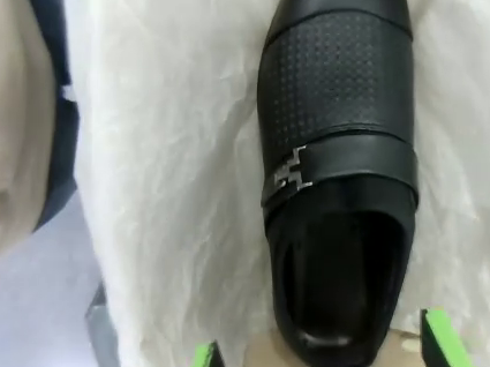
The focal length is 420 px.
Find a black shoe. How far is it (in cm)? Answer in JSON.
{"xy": [339, 200], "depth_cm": 19.1}
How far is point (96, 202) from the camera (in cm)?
16.4
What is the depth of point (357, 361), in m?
0.221
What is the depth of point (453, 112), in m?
0.237
